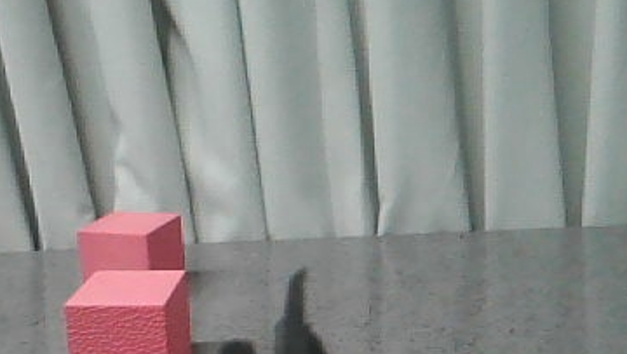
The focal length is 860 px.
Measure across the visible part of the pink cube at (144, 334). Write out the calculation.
Physical size ≈ 7.8 cm
Opposite edges: (68, 334), (190, 334)
Apparent size = 190 - 68 = 122 px
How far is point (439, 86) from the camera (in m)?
0.768
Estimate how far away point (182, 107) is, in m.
0.799
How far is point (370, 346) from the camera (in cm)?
56.6
